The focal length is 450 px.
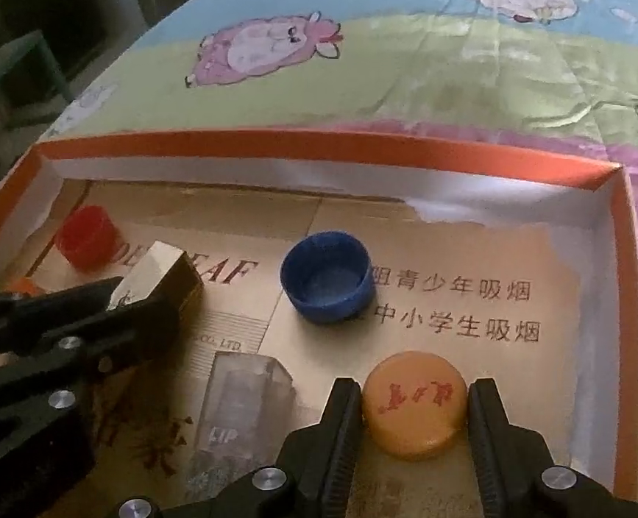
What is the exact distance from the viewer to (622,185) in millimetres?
118

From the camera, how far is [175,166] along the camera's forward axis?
20.3 cm

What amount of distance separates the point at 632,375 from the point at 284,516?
3.47 inches

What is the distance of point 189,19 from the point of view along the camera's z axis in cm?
38.8

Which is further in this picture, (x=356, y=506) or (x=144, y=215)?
(x=144, y=215)

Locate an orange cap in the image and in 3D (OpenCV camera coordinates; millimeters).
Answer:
[416, 410], at (24, 40, 112)

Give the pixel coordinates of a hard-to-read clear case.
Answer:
[242,410]

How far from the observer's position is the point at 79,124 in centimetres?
30.1

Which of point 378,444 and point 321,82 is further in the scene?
point 321,82

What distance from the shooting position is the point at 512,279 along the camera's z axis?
0.459ft

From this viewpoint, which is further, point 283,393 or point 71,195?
point 71,195

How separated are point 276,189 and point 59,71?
1.533 m

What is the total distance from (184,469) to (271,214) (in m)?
0.104

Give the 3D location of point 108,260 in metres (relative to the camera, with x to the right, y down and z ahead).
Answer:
(-0.099, 0.000, 0.196)

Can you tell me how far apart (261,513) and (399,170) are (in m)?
0.124

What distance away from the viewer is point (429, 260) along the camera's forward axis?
15.3cm

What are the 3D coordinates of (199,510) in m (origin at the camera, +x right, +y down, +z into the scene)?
(-0.025, 0.047, 0.077)

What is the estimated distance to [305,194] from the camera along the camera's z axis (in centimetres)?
18.7

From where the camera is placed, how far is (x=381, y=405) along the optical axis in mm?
115
